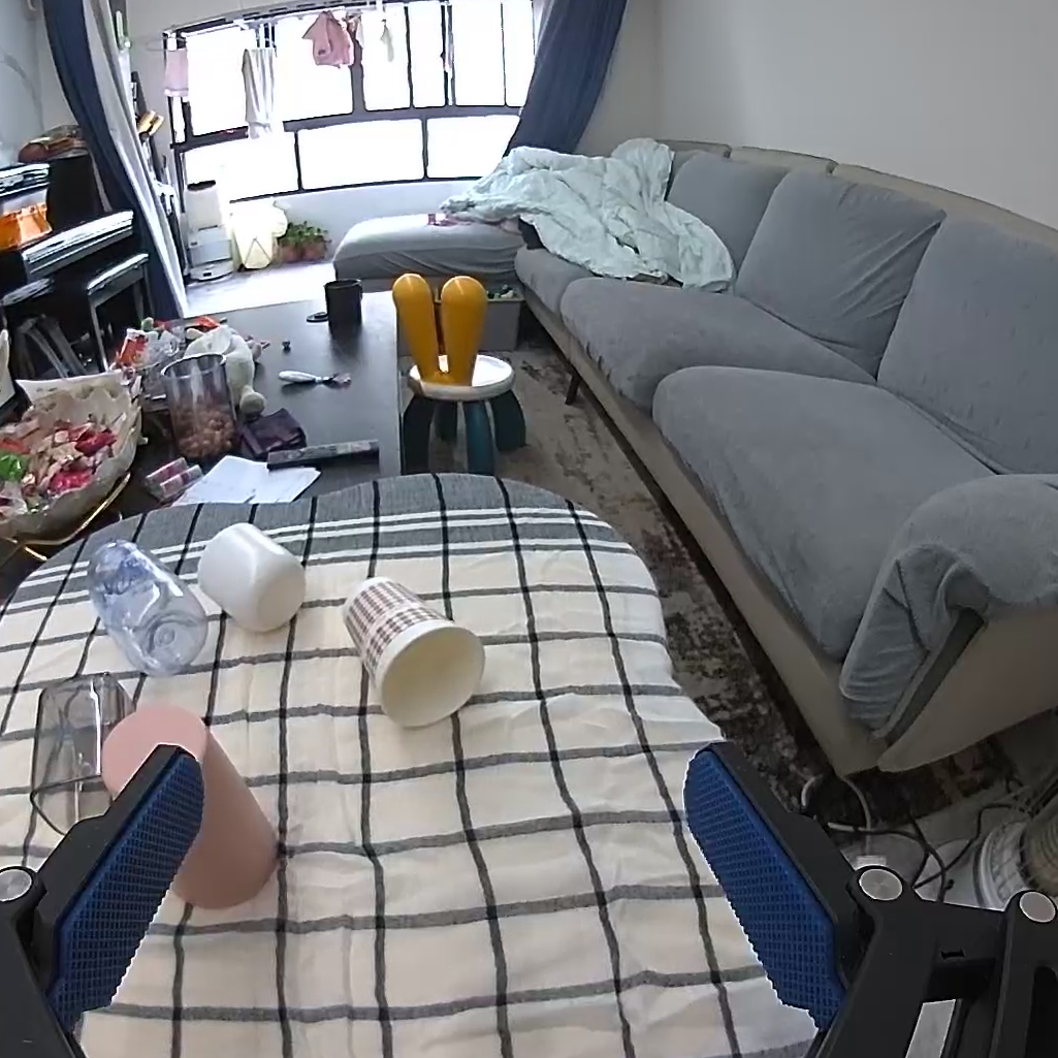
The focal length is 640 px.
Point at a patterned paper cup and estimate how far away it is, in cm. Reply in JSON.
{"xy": [425, 665], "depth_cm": 38.4}
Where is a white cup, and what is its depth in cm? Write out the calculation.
Position in the image: (248, 571)
Opposite edges: (207, 542), (296, 613)
Span in pixels = sqrt((296 - 207)^2 + (613 - 542)^2) = 114 px
True span ≈ 8.7 cm
Depth = focal length * true span / span in pixels = 640 * 8.7 / 114 = 48.8 cm
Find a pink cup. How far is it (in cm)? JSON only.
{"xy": [225, 869], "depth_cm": 28.8}
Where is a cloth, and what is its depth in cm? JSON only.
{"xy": [598, 213], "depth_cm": 202.1}
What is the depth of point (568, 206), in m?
2.10
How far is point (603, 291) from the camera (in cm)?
151.3
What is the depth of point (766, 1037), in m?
0.23
